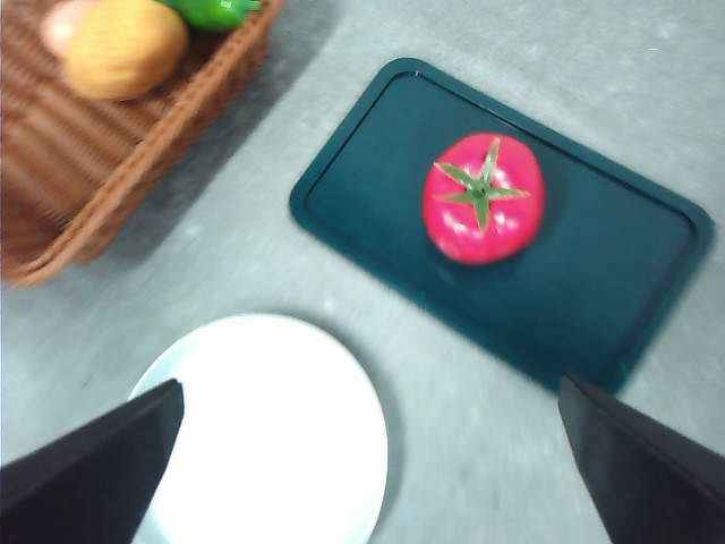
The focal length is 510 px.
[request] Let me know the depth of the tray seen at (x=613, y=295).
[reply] Around 0.340 metres.
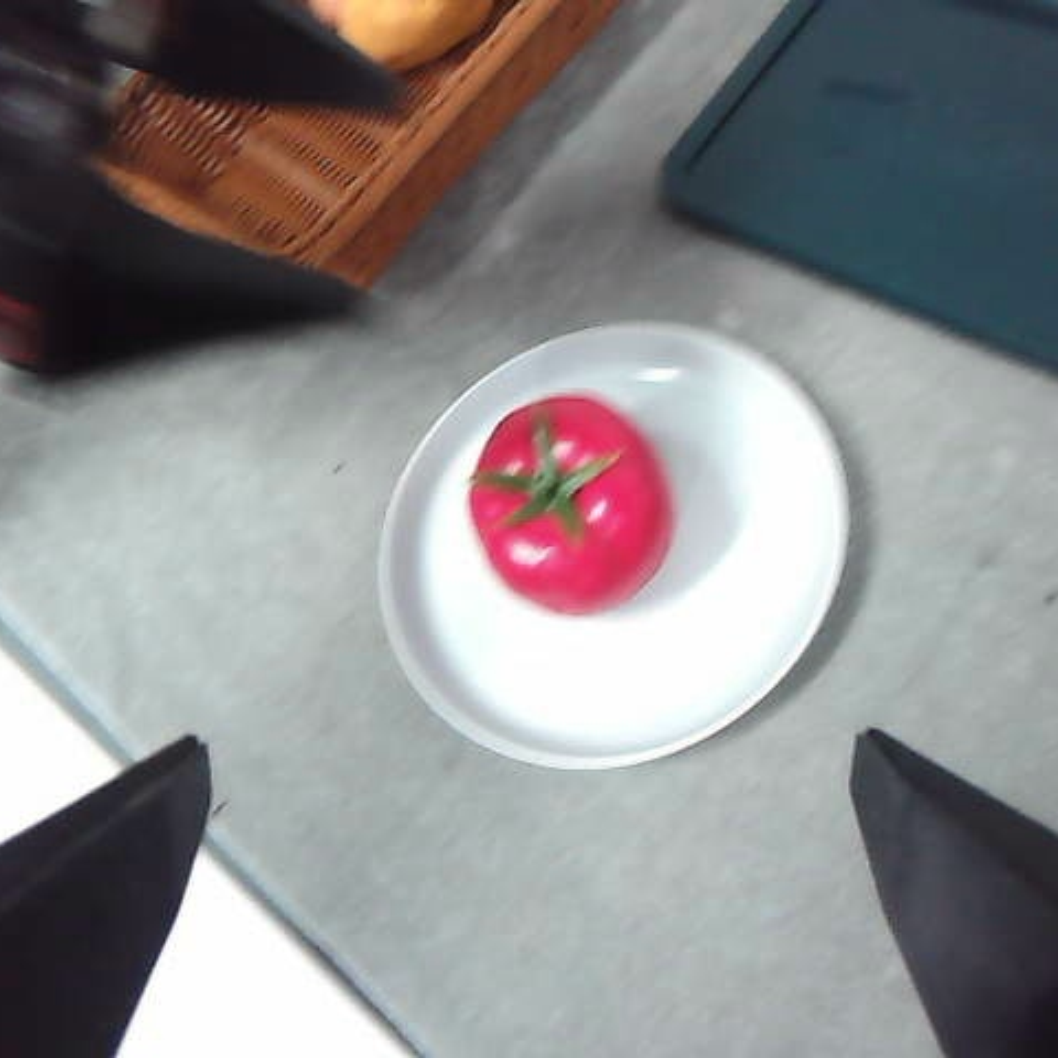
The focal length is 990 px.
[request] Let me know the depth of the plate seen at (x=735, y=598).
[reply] Around 0.375 metres.
